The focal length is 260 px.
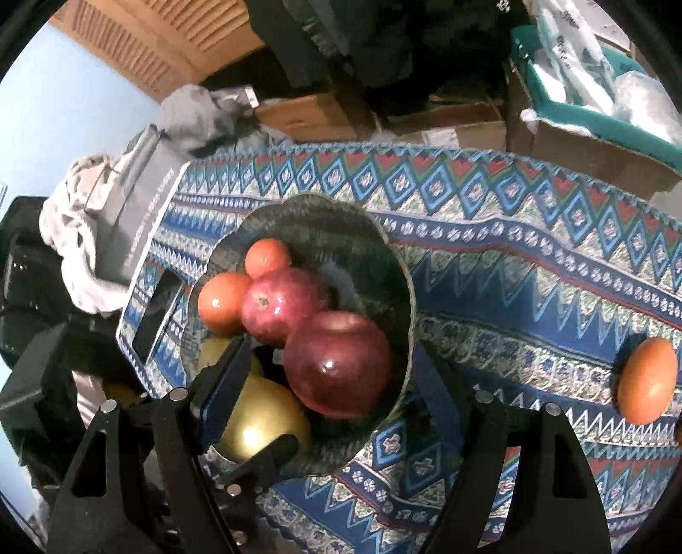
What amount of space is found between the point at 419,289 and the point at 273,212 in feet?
0.529

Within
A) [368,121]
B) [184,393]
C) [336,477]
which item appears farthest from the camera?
[368,121]

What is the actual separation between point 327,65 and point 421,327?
500mm

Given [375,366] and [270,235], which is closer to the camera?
[375,366]

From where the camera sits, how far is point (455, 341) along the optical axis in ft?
0.492

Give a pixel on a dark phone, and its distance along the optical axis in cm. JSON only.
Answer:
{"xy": [156, 318], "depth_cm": 35.2}

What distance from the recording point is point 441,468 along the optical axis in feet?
0.405

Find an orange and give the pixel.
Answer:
(646, 386)

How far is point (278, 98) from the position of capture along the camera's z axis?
2.265 ft

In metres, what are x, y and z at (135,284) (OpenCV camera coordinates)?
(-0.376, 0.016, 0.407)

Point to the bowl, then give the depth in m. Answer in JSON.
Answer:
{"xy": [341, 222], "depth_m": 0.233}

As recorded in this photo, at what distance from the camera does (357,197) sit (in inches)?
9.57

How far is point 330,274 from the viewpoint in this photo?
23.5 cm

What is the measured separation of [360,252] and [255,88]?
832 mm

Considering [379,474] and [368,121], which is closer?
[379,474]

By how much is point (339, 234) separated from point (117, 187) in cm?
46.6

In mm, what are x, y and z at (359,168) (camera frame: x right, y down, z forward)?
(29, -106, 245)

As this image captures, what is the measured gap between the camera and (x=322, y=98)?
0.585 m

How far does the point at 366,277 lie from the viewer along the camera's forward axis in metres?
0.211

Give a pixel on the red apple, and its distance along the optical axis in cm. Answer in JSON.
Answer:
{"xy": [337, 362], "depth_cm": 13.7}

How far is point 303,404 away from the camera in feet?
0.507
